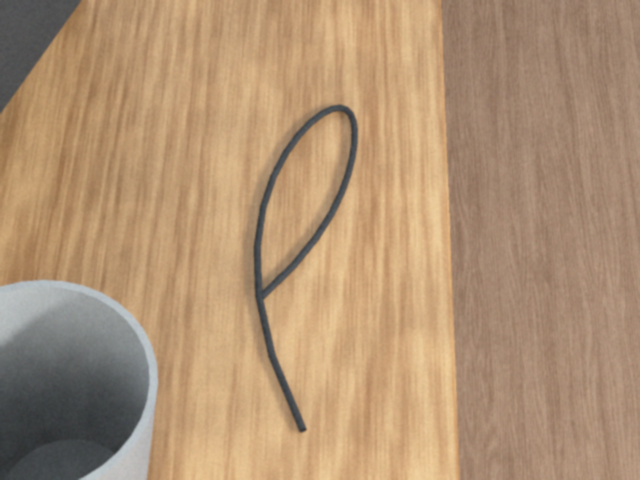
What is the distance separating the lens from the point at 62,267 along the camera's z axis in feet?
2.128

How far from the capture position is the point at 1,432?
0.566m

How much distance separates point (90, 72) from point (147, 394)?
26.4 cm

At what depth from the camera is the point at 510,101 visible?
169.6 centimetres

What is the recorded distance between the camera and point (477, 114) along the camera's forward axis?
168.2cm

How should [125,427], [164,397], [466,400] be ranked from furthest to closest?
[466,400], [164,397], [125,427]

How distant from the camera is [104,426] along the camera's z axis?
1.899 feet

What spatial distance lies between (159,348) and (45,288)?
0.113 meters

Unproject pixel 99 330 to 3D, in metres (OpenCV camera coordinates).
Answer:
(-0.085, 0.035, 0.531)

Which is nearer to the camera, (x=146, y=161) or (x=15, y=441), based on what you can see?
(x=15, y=441)

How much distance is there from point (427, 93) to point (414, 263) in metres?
0.109

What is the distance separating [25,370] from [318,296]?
151 mm

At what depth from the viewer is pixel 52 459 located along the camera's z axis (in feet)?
1.924

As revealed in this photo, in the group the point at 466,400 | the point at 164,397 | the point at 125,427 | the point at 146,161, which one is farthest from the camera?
the point at 466,400

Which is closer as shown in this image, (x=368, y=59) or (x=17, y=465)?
(x=17, y=465)

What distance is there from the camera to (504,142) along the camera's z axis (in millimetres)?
1657

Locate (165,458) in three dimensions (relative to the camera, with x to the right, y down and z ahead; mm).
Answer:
(-67, 95, 592)

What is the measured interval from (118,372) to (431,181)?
0.697 feet

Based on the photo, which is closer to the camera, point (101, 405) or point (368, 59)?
point (101, 405)

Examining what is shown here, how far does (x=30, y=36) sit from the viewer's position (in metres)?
0.706

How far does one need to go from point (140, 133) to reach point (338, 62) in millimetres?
113

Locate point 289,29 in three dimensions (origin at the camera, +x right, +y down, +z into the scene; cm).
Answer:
(-1.7, -11.4, 74.2)

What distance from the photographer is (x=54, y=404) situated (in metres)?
0.573
